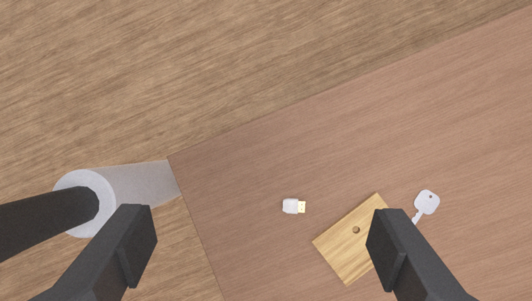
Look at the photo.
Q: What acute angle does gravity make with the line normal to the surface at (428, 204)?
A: ~0°
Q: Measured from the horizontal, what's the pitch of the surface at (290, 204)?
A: ~1°
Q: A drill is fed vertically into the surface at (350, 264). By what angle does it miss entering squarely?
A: ~0°
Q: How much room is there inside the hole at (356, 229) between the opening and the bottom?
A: ~0.8 cm
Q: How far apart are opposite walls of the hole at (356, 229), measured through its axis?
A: ~1.0 cm
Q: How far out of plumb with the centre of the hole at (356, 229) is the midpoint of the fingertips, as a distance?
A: ~12.6 cm
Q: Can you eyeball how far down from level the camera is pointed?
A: ~86°
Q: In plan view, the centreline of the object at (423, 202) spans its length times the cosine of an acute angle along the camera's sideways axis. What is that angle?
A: ~58°
